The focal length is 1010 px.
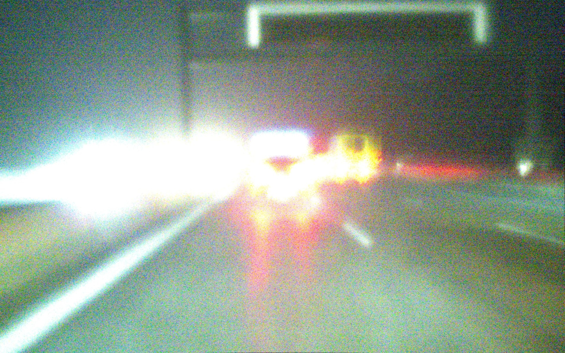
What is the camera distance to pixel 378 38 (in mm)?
54264

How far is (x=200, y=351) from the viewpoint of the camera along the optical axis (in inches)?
312

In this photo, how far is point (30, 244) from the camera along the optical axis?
13.1 m

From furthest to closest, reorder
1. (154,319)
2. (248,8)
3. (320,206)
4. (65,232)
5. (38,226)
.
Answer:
(248,8), (320,206), (65,232), (38,226), (154,319)

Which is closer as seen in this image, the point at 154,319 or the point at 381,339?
the point at 381,339

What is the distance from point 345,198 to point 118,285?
18.5 metres

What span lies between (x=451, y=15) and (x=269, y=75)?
10308 mm

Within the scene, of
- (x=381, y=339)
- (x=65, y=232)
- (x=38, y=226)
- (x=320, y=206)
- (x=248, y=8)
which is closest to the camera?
(x=381, y=339)

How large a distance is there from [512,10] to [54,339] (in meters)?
48.6

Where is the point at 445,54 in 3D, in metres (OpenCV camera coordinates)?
(8.88, -6.35, 54.39)

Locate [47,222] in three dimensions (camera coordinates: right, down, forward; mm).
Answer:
(-3288, 695, 14198)

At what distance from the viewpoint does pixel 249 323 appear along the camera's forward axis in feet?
29.4

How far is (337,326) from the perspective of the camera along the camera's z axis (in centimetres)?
908

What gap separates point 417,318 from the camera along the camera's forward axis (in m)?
9.76

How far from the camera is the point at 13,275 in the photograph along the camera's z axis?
11.7 m

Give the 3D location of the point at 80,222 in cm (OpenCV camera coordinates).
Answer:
(-329, 81, 1656)

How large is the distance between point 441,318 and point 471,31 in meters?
46.2

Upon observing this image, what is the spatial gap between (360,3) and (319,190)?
1014 inches

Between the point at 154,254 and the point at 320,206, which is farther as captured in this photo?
the point at 320,206

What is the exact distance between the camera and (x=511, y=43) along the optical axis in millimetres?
54012

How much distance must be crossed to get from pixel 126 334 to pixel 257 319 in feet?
4.39

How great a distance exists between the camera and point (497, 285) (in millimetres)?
12317
